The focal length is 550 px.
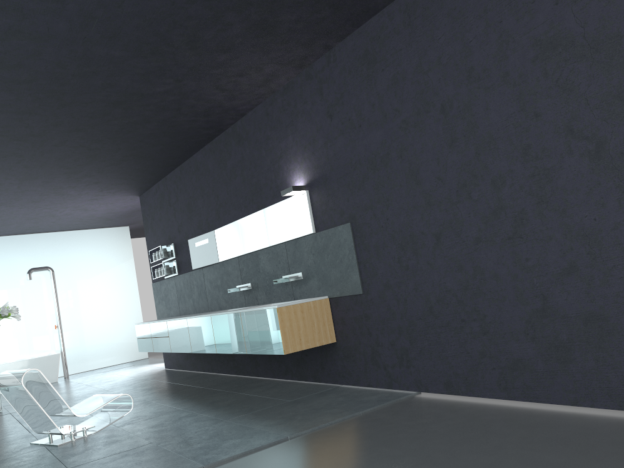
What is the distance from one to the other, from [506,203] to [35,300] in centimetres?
1308

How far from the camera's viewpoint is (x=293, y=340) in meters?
6.28

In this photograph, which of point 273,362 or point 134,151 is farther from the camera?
point 134,151

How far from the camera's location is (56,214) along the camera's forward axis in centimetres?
1251

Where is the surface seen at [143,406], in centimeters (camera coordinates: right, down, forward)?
(-230, 236, 752)

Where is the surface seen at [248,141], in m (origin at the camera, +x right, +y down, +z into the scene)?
(-0.90, -1.31, 7.94)

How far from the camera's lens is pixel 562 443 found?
3510 mm

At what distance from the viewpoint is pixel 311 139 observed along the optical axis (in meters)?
6.68

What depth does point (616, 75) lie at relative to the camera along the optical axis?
12.3ft

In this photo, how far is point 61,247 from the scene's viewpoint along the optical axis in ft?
48.2

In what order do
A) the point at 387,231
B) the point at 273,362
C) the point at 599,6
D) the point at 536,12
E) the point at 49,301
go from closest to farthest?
the point at 599,6 → the point at 536,12 → the point at 387,231 → the point at 273,362 → the point at 49,301

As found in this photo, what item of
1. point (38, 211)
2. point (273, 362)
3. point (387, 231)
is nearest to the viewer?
point (387, 231)

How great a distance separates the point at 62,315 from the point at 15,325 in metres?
1.10

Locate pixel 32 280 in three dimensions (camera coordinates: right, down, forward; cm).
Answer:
(-716, 120, 1418)

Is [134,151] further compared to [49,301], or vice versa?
[49,301]

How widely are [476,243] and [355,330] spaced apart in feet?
6.67

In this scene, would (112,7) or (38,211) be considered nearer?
(112,7)

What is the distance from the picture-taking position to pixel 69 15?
15.3ft

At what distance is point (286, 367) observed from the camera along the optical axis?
7.64m

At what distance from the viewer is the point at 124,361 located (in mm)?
15072

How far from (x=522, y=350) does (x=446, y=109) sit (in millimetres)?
2169

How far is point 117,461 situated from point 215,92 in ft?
14.2

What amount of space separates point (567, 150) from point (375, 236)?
7.38 feet
